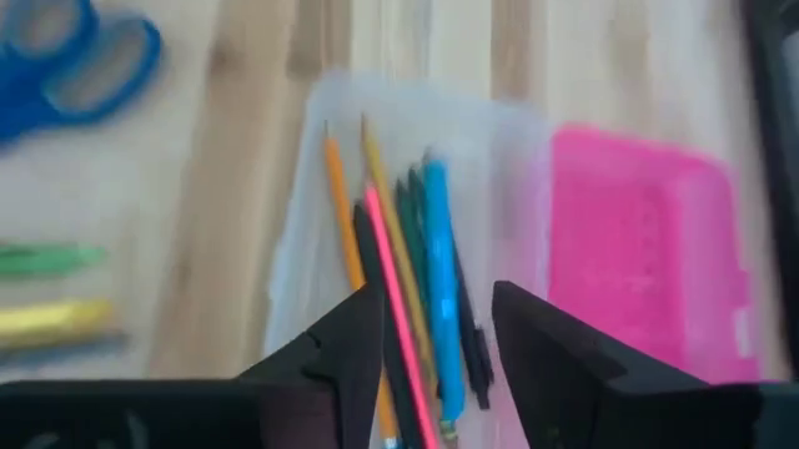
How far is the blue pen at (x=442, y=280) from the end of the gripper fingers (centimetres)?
Distance is 10.4 cm.

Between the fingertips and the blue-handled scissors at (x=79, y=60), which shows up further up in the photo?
The blue-handled scissors at (x=79, y=60) is further up in the photo.

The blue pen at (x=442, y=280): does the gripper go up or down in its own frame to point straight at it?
It's down in the gripper's frame.

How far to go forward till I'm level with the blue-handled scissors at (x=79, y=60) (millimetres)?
129 mm or so.

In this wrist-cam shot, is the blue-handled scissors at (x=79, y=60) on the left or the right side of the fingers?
From what I can see, left.

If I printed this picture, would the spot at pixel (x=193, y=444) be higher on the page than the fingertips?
No.

